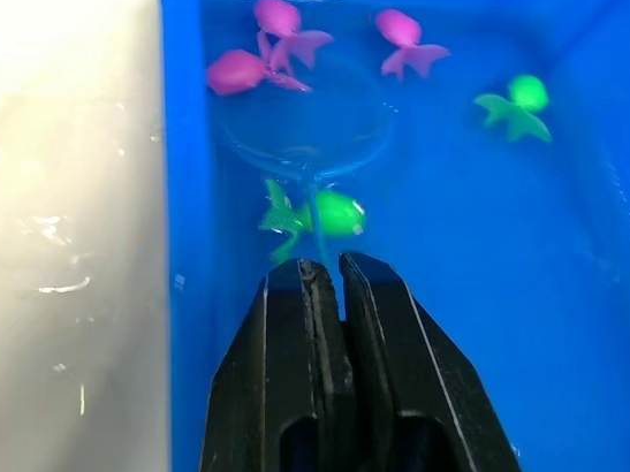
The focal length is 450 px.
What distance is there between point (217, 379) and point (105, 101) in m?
0.182

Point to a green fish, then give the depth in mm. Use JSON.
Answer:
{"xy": [338, 214], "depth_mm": 167}

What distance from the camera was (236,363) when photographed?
63mm

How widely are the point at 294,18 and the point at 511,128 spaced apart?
112 mm

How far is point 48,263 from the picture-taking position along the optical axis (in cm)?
17.3

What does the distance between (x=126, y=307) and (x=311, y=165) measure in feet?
0.298

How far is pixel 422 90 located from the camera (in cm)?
20.7

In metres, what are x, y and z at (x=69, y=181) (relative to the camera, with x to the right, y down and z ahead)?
(-0.104, -0.023, 0.187)

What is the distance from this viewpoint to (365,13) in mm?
216

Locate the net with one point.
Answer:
(304, 131)

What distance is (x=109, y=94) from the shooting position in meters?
0.204

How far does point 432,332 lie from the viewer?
0.067m

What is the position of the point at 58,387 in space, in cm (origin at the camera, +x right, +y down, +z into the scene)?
(-9.2, 5.4, 15.8)

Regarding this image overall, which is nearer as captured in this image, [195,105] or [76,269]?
[195,105]

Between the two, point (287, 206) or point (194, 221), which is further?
point (287, 206)

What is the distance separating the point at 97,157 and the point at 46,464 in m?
0.120

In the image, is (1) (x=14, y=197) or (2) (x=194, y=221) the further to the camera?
(1) (x=14, y=197)

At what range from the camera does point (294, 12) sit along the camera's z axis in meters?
0.199

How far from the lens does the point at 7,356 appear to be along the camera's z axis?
15.8 centimetres
